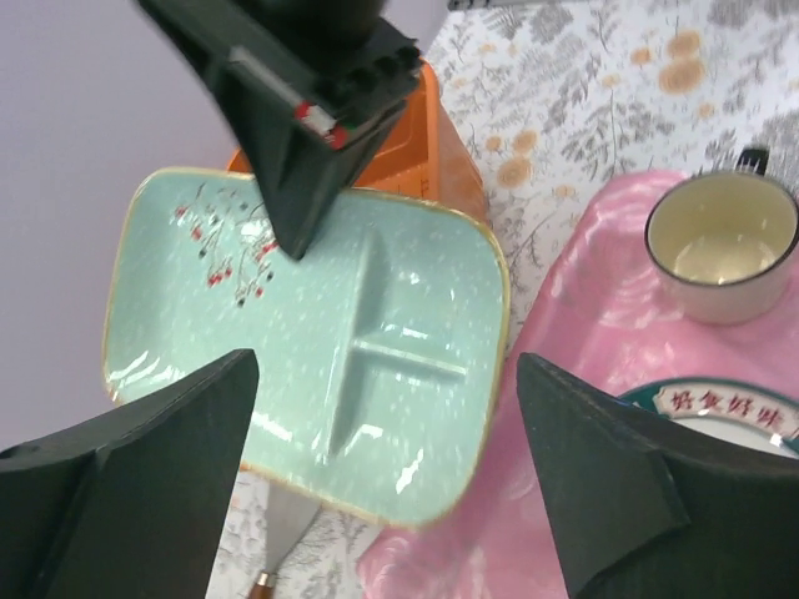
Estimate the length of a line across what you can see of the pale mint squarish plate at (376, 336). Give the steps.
Actual span ≈ 12.4 cm
Opposite edges: (272, 478), (332, 209)
Apparent span = √((332 - 272)² + (478 - 209)²) = 276 px
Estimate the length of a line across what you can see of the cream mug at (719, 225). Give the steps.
Actual span ≈ 10.9 cm
Opposite edges: (694, 178), (765, 311)
Apparent span = √((765 - 694)² + (311 - 178)²) = 151 px
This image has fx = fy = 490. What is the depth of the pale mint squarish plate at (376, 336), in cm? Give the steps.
Depth = focal length × actual span / apparent span = 490 × 12.4 / 276 = 22.0 cm
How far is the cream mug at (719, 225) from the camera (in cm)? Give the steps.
Depth = focal length × actual span / apparent span = 490 × 10.9 / 151 = 35.4 cm
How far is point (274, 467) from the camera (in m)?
0.220
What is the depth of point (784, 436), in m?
0.324
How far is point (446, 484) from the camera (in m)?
0.190
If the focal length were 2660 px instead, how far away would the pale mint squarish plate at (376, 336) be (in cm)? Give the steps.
Depth = focal length × actual span / apparent span = 2660 × 12.4 / 276 = 119.5 cm
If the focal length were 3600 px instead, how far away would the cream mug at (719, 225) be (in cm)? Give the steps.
Depth = focal length × actual span / apparent span = 3600 × 10.9 / 151 = 259.9 cm
